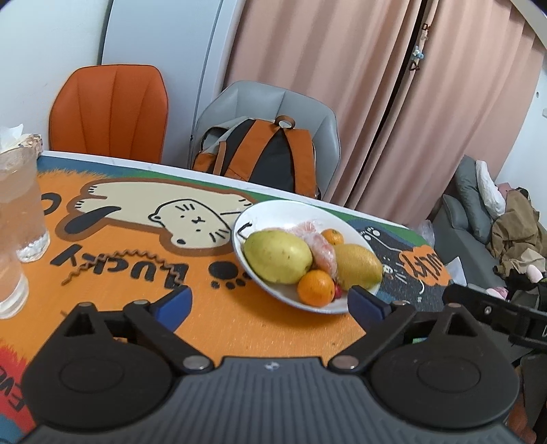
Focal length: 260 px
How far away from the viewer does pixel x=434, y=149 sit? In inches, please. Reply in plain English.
From where the picture was taken, pixel x=434, y=149 is about 59.1 inches away.
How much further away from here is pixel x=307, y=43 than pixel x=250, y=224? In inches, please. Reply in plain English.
Compared with pixel x=250, y=224, pixel x=307, y=43 is farther from the lens by 32.3 inches.
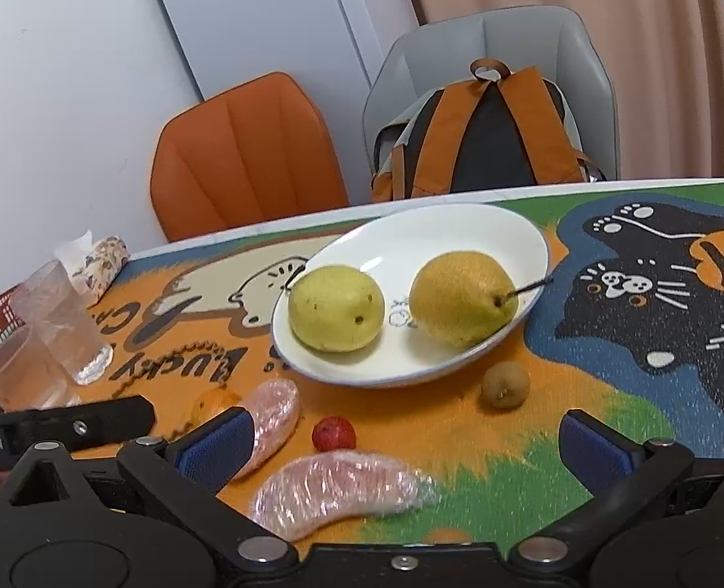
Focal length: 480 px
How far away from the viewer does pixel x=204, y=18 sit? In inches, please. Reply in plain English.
From where the picture was taken, pixel x=204, y=18 is about 41.5 inches away.
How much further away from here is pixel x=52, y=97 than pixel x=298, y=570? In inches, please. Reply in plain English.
Compared with pixel x=298, y=570, pixel x=52, y=97 is farther from the lens by 30.8 inches.
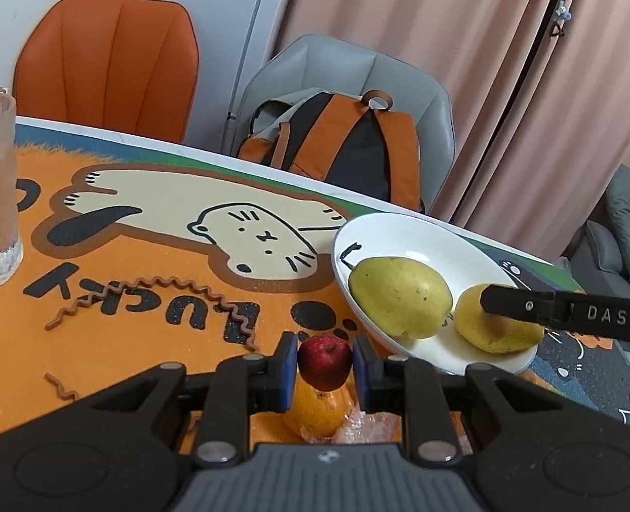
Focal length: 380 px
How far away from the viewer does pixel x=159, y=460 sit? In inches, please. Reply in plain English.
From where the picture was taken, pixel x=159, y=460 is about 2.2 inches away.
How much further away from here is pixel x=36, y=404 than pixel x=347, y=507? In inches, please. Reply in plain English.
Compared with pixel x=347, y=507, pixel x=36, y=404 is farther from the lens by 4.5 inches.
